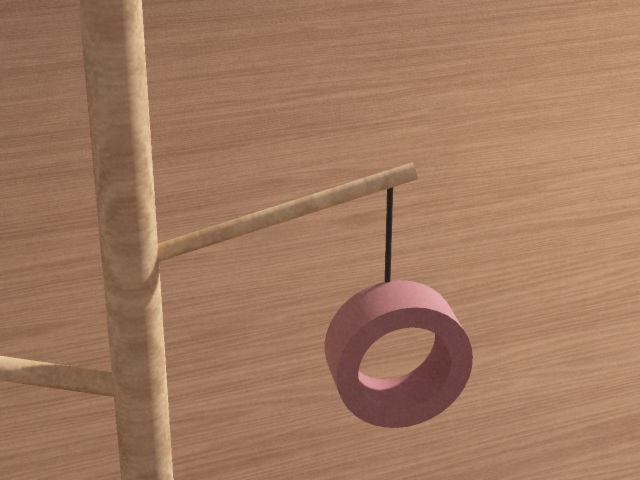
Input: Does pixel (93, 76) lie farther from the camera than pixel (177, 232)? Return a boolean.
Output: False
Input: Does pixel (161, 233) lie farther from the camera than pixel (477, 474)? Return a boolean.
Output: True
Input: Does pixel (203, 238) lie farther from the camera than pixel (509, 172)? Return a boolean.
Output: False
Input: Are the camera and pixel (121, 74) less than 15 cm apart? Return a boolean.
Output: False
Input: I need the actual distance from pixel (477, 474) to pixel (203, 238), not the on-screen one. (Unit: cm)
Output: 39
